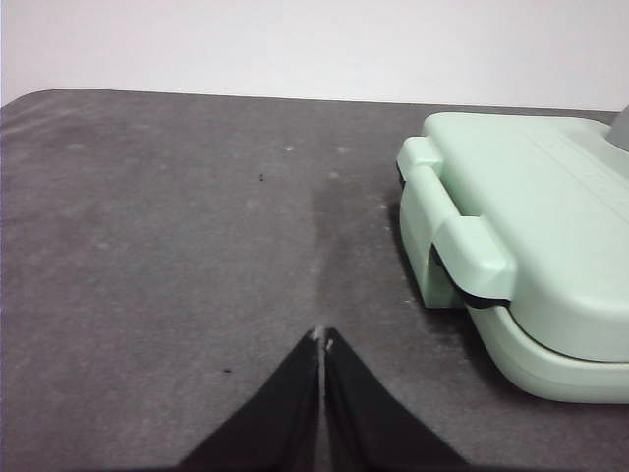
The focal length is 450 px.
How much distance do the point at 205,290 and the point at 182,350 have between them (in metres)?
0.053

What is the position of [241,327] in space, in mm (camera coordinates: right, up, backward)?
(-51, -58, -281)

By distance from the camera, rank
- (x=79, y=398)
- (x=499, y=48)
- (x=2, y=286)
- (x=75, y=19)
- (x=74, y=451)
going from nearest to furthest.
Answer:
(x=74, y=451)
(x=79, y=398)
(x=2, y=286)
(x=75, y=19)
(x=499, y=48)

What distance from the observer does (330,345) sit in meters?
0.108

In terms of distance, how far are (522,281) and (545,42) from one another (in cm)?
61.0

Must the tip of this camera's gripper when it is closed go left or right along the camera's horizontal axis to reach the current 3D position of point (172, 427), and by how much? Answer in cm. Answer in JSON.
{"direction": "left", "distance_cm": 7.5}

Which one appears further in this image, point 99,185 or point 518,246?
point 99,185

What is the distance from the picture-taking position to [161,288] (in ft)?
1.005

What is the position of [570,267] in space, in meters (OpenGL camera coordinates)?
(0.115, -0.015, -0.208)

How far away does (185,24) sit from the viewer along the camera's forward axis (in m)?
0.630

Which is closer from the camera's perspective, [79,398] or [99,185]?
[79,398]

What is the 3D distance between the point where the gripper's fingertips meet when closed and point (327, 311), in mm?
176

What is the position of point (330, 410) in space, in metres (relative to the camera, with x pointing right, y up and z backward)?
(0.002, -0.042, -0.108)

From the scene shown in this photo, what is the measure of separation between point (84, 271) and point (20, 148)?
25.5 centimetres

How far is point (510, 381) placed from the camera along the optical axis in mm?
233

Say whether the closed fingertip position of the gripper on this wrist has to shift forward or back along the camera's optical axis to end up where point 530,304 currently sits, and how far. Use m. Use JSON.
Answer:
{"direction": "forward", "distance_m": 0.086}

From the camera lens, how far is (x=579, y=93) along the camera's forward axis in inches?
28.53

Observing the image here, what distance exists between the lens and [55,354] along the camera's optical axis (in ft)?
0.838

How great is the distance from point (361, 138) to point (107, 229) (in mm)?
325

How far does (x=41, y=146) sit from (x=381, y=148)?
14.97 inches

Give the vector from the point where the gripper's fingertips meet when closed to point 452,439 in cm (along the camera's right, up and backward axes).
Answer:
(6.5, -7.2, -10.3)

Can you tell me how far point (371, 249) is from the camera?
36.0 centimetres

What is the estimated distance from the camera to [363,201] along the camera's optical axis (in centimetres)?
42.8

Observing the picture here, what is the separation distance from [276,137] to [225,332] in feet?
1.080

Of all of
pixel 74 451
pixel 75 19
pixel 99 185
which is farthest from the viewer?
pixel 75 19

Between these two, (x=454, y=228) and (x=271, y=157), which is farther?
(x=271, y=157)

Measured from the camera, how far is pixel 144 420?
225mm
